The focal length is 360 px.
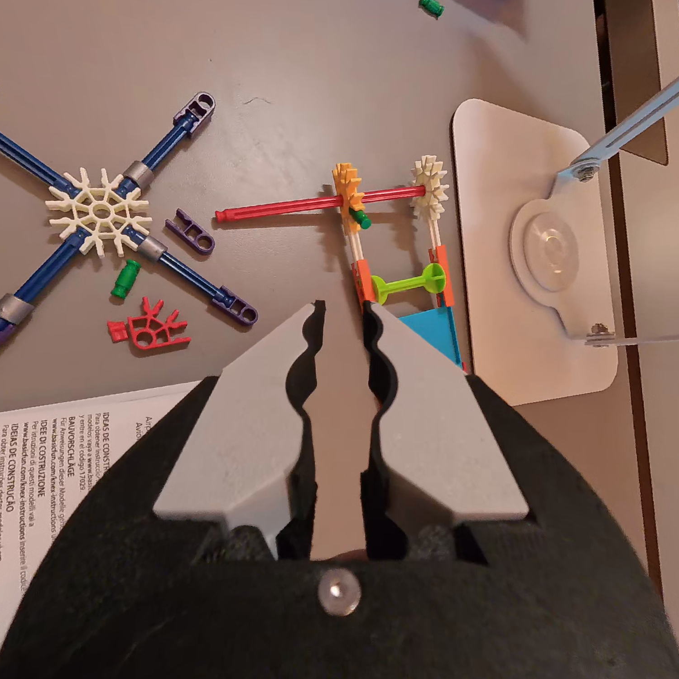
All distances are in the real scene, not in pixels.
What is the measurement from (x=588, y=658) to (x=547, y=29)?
44.2 centimetres

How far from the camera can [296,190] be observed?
0.208m

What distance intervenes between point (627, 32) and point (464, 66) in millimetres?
257

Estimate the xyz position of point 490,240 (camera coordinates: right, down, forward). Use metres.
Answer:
(0.110, -0.072, 0.265)

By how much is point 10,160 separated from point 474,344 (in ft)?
0.862

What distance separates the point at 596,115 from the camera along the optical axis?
0.340m

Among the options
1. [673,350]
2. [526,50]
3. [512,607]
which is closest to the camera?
[512,607]

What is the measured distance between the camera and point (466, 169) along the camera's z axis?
26.1cm

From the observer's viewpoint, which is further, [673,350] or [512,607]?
[673,350]

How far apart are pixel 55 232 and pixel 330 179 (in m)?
0.140

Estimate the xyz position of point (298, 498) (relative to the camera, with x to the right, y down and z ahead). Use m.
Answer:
(-0.008, 0.032, 0.073)

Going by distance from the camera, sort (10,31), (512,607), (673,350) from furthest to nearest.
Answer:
1. (673,350)
2. (10,31)
3. (512,607)

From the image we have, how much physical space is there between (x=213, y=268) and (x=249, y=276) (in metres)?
0.019

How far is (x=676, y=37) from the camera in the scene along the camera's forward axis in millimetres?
423

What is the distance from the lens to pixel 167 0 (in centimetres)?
18.6

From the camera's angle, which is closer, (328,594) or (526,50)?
(328,594)

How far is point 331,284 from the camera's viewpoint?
213mm

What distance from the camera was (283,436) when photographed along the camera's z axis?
0.253 ft

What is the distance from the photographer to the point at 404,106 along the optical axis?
0.804ft

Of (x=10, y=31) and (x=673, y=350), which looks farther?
(x=673, y=350)

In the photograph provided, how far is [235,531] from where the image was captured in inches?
2.38

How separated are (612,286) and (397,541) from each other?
0.298 meters

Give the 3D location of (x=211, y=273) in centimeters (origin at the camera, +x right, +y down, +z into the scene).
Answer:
(-6.4, -3.3, 18.5)
